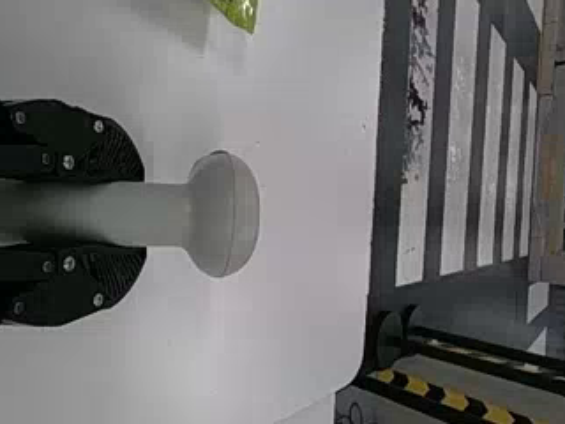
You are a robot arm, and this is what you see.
depth at the spot at (309, 151)	40 cm
lens-to-spot at (500, 124) distance	394 cm
the spot at (158, 174) range from camera	27 cm
range to the spot at (482, 384)	216 cm
distance from the spot at (309, 151) to the spot at (158, 174)	18 cm
depth of the spot at (235, 115)	32 cm
shallower of the spot at (546, 317) and the spot at (354, 60)	The spot at (354, 60)
